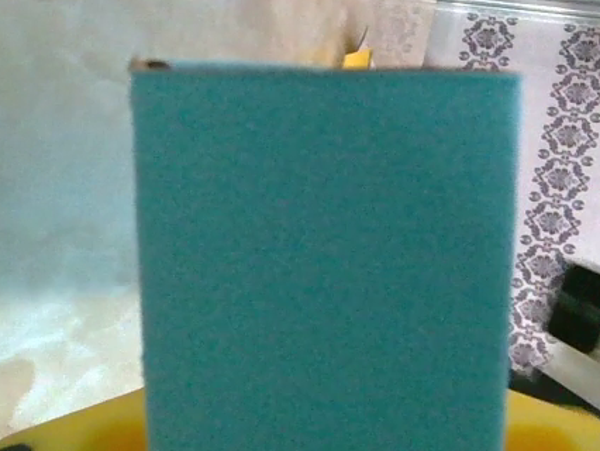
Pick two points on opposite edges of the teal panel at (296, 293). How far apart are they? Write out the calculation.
Physical size ≈ 3.3 cm
Opposite edges: (141, 293), (509, 293)
Size in pixels = 509 - 141 = 368 px
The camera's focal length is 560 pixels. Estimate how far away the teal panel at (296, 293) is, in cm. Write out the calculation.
Depth = focal length × physical size / size in pixels = 560 × 3.3 / 368 = 5.0 cm
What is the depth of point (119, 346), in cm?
20.8
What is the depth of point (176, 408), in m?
0.050
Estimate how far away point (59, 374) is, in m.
0.180
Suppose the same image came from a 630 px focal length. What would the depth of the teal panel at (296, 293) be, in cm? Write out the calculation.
Depth = focal length × physical size / size in pixels = 630 × 3.3 / 368 = 5.6 cm
